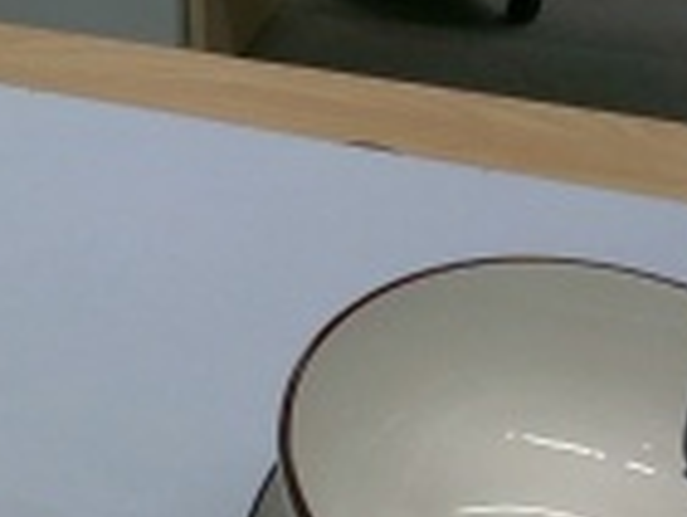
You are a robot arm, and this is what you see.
A string stretched from the spot at <465, 41> to the spot at <143, 285> would measure sixty inches.
Relative to the camera, the spot at <36, 148> sits at a depth of sixteen inches.
The z-distance from the camera to the spot at <85, 446> is twelve inches.
With the spot at <143, 285> set to zero depth, the spot at <280, 21> sits at fifty-nine inches.
In camera coordinates, the spot at <465, 41> has a depth of seventy-one inches.
Between the spot at <596, 119> and the spot at <543, 407>, the object deeper in the scene is the spot at <596, 119>.
